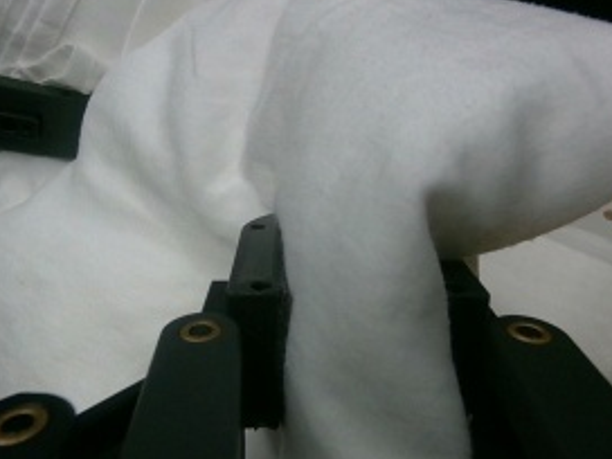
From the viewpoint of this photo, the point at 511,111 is 7 centimetres away.
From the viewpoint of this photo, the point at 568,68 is 7 centimetres away.
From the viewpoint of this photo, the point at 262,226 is 10 centimetres away.
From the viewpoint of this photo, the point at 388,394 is 7 centimetres away.
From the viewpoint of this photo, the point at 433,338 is 7 centimetres away.
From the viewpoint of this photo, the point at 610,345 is 29 centimetres away.
